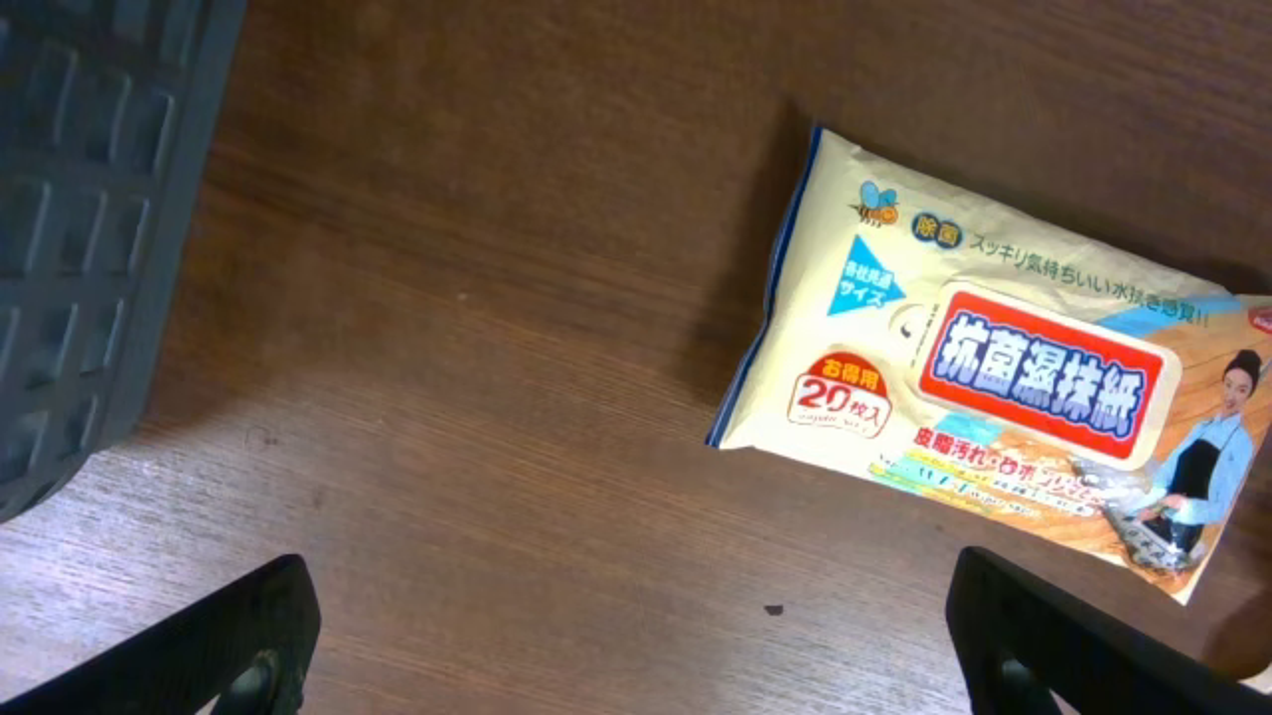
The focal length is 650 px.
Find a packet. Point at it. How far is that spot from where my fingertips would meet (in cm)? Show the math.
Where the fingertips would meet: pixel (630, 587), depth: about 9.5 cm
Packet: pixel (990, 366), depth: about 25.4 cm
Ahead = object depth - fingertip depth = 25.4 - 9.5 = 15.9 cm
Right of the fingertips: about 14.1 cm
Down from the fingertips: about -3.1 cm
Straight-line distance = sqrt(ahead^2 + right^2 + down^2) = sqrt(15.9^2 + 14.1^2 + (-3.1)^2) = 21.5 cm
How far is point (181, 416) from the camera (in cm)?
27.8
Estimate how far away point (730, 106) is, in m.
0.272
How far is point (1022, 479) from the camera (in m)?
0.257
